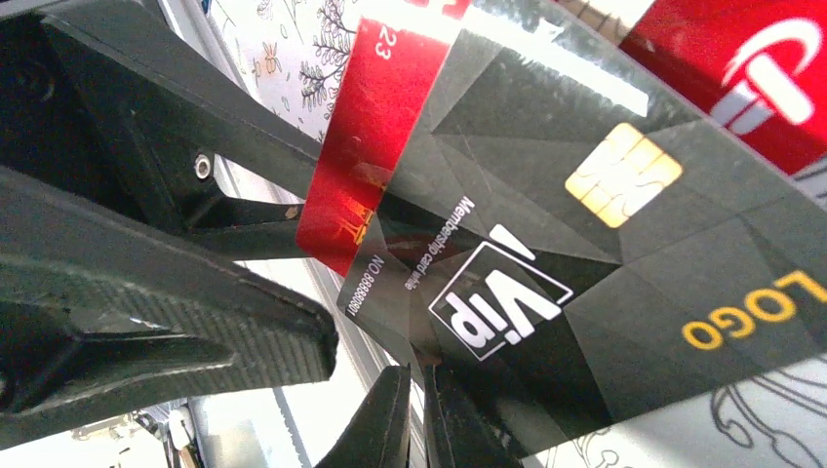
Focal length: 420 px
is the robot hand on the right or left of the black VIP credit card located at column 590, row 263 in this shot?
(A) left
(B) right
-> (A) left
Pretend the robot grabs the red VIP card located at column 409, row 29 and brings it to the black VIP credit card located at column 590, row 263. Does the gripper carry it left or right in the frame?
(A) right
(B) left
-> (A) right
